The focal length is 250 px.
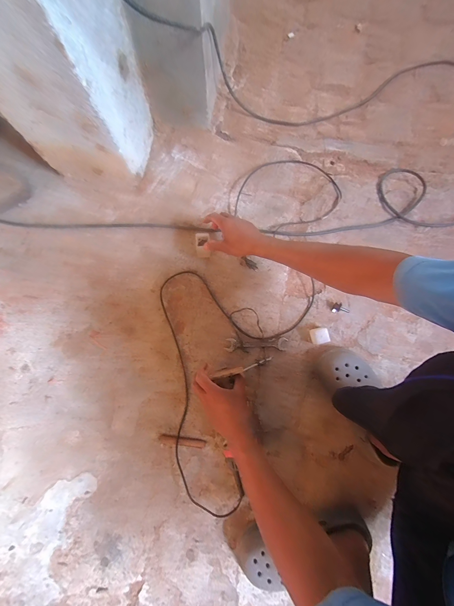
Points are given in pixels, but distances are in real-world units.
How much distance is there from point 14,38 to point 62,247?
0.395 meters

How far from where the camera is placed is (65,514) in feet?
1.771

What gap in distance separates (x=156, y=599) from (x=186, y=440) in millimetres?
315

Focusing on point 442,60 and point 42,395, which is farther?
point 442,60

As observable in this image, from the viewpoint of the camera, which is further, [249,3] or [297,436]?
[249,3]

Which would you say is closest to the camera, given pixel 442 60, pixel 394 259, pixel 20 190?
pixel 394 259

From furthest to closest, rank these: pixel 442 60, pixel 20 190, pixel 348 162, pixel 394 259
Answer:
pixel 442 60, pixel 348 162, pixel 20 190, pixel 394 259

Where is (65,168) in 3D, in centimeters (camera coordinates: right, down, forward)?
(-41.6, -34.5, 63.6)

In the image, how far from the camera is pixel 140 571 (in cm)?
52.7

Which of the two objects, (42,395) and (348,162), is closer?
(42,395)

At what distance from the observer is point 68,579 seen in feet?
1.711

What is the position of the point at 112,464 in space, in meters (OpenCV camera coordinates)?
(-0.261, 0.368, 0.562)

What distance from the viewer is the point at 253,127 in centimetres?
75.3

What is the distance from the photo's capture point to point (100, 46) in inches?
16.91

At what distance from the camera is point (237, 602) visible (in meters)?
0.520

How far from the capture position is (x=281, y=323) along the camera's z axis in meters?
0.618

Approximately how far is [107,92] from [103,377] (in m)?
0.592

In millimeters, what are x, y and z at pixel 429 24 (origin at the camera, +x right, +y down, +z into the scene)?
(694, -953, 845)

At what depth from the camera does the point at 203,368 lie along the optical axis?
1.702ft

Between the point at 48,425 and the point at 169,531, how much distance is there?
360 mm

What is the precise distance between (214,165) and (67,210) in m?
0.416

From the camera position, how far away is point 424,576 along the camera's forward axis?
34.6 cm

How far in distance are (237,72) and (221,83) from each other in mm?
130
